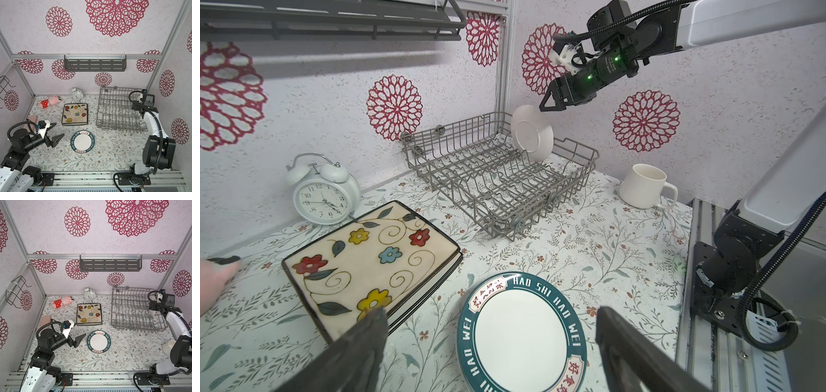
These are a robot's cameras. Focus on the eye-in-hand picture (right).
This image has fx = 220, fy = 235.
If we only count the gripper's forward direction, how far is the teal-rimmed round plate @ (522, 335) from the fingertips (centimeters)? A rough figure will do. 14 centimeters.
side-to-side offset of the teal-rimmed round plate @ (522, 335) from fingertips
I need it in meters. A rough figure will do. Right: 0.04 meters.
